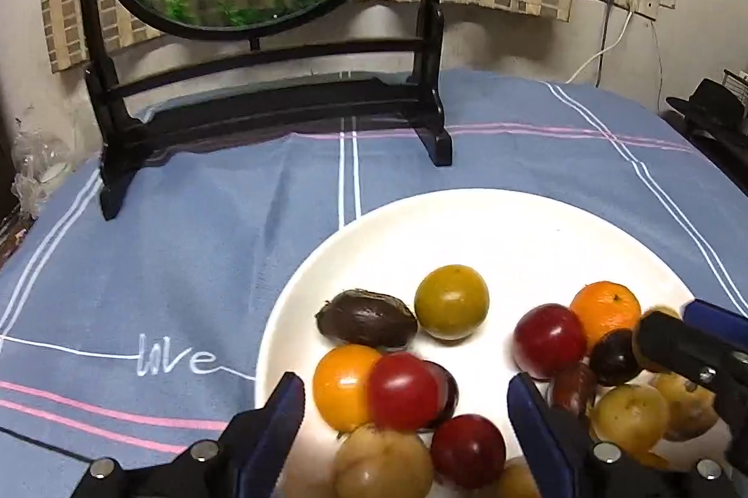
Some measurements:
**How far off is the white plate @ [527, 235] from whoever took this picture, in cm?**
24.4 cm, roughly.

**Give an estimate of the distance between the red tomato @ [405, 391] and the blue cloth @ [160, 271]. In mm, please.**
Somewhere around 202 mm.

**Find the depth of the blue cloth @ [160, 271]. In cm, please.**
Around 22.5 cm.

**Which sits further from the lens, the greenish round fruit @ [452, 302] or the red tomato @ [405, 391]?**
The greenish round fruit is farther.

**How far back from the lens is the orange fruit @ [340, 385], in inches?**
Somewhere near 5.9 in.

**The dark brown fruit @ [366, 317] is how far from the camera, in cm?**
That's 16.9 cm.

